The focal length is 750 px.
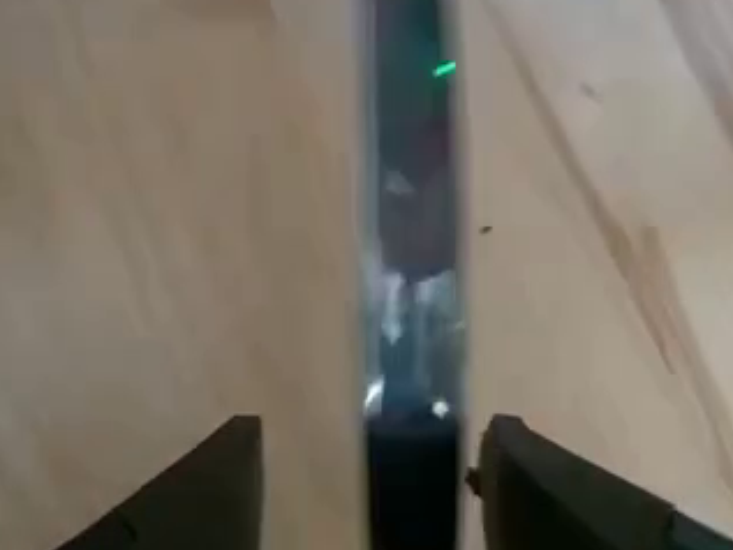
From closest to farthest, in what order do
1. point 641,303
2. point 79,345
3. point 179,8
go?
point 79,345 < point 179,8 < point 641,303

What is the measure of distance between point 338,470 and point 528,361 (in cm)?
4.5

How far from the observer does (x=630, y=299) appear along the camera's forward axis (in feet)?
0.532

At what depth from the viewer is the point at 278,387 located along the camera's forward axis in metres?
0.128

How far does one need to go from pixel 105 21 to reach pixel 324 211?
5.1 cm

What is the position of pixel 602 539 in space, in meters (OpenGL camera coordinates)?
(0.023, -0.026, -0.073)

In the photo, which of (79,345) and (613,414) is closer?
(79,345)

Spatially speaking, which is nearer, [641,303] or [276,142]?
[276,142]

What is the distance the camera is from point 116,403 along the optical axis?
0.117 meters

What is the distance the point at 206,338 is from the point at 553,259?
2.90 inches

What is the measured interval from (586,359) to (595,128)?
52mm

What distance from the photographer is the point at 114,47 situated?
0.131m

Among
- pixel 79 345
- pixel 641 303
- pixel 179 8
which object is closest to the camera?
pixel 79 345

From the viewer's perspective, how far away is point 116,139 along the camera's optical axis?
128 mm

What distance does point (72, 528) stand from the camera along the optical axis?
110 millimetres

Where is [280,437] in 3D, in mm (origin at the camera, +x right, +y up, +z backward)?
(-15, -28, -126)

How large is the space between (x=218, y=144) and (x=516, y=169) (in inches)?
2.45

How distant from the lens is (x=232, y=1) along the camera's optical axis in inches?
5.61

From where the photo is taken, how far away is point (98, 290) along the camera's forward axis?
0.395 ft

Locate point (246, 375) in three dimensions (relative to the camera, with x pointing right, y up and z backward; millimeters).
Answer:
(-21, -17, -126)

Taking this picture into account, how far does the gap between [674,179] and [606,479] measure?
0.111 m

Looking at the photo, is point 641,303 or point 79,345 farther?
point 641,303

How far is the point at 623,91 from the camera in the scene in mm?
175
